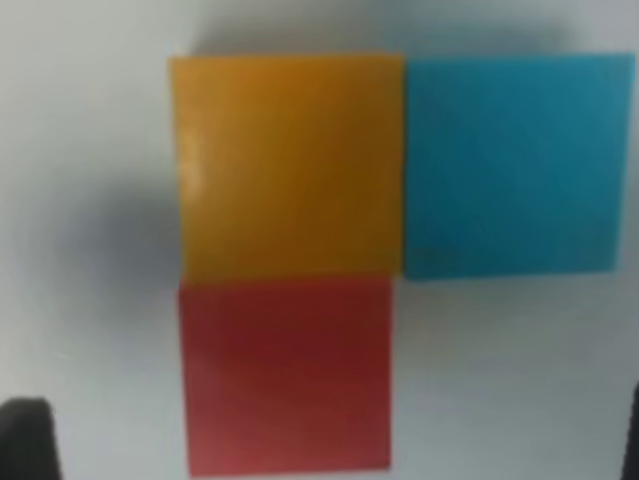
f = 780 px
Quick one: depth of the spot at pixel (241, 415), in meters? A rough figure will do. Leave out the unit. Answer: 0.13
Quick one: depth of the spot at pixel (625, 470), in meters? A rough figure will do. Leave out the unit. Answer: 0.12
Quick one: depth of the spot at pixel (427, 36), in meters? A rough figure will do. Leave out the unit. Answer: 0.16
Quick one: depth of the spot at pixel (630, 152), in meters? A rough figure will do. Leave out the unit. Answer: 0.17
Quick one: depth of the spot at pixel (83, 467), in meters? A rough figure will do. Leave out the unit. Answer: 0.18
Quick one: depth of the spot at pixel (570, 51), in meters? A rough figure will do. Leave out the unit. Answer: 0.16
